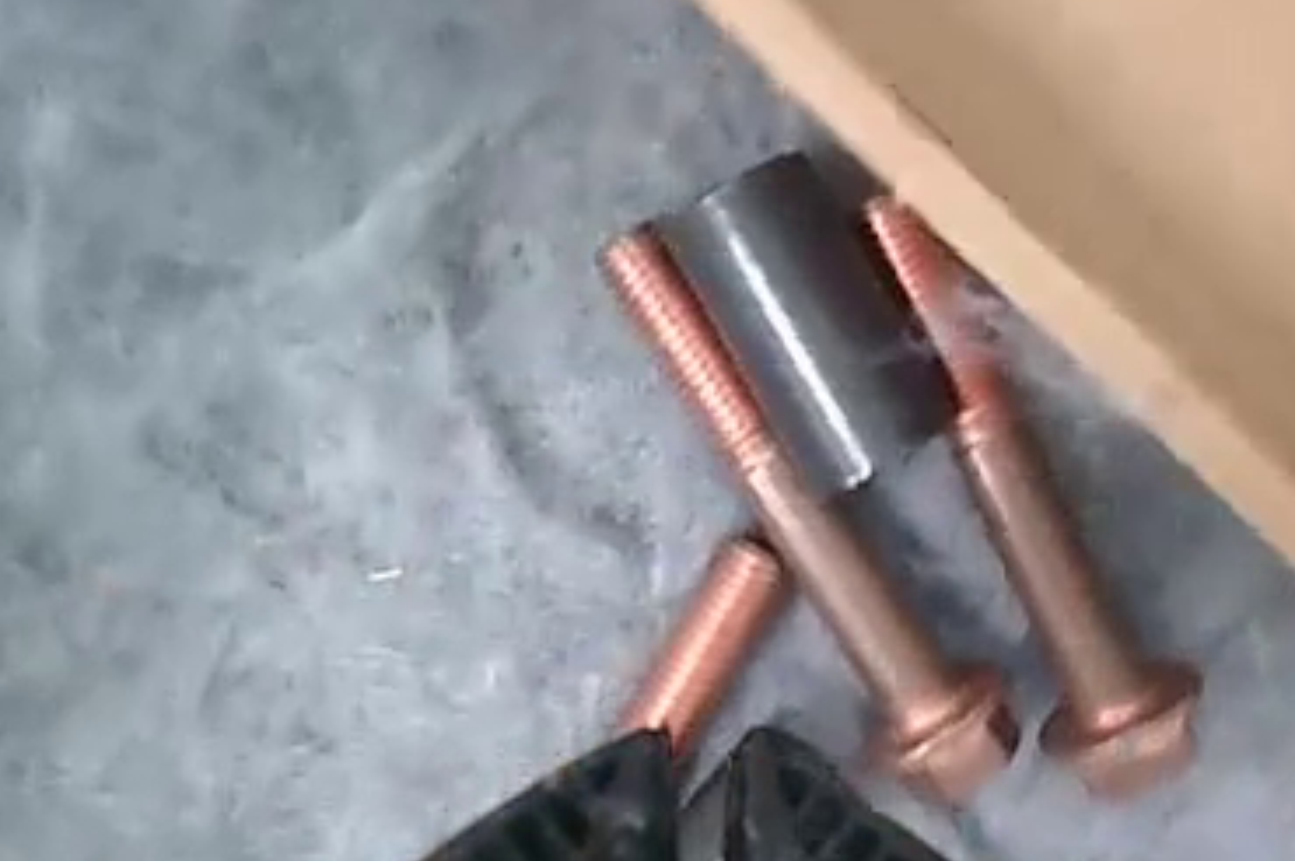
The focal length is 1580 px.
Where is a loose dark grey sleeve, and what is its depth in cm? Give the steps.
Pixel: (792, 320)
Opposite edges: (732, 180), (902, 462)
Apparent span = sqrt((902 - 732)^2 + (462 - 180)^2) = 329 px
Actual span: about 3.6 cm
Depth = focal length * actual span / apparent span = 1580 * 3.6 / 329 = 17.3 cm
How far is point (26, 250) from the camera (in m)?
0.189
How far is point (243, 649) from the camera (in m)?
0.198
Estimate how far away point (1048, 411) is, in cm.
19.1
